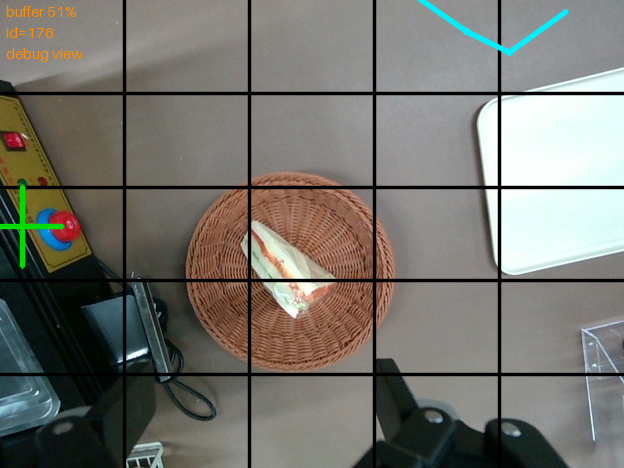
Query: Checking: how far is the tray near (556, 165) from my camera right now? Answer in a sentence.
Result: The picture puts the tray near (556, 165) at a depth of 21.7 in.
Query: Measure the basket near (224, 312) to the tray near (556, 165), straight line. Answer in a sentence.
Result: The estimated distance from the tray near (556, 165) to the basket near (224, 312) is 21.2 in.
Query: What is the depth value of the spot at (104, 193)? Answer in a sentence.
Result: The range from the camera to the spot at (104, 193) is 21.9 in.
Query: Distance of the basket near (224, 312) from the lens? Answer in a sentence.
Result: The camera is separated from the basket near (224, 312) by 22.6 in.
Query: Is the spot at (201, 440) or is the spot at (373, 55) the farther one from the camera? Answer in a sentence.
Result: Measured from the camera, the farther of the spot at (201, 440) and the spot at (373, 55) is the spot at (201, 440).
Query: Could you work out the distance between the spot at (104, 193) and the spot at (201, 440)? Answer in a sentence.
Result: From the spot at (104, 193) to the spot at (201, 440) it is 17.4 in.
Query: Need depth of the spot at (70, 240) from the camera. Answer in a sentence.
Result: The distance from the camera to the spot at (70, 240) is 20.2 in.
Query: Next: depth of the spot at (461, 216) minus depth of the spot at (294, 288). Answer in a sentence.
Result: Along the optical axis, the spot at (461, 216) is offset behind the spot at (294, 288) by 3.9 in.
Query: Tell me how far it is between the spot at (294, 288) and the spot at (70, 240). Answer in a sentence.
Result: The spot at (70, 240) lies at a distance from the spot at (294, 288) of about 12.5 in.
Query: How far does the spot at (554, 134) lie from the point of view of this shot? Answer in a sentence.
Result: The spot at (554, 134) is at a depth of 21.3 in.
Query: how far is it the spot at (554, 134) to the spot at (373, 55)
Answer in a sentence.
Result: The actual distance between the spot at (554, 134) and the spot at (373, 55) is close to 11.2 in.
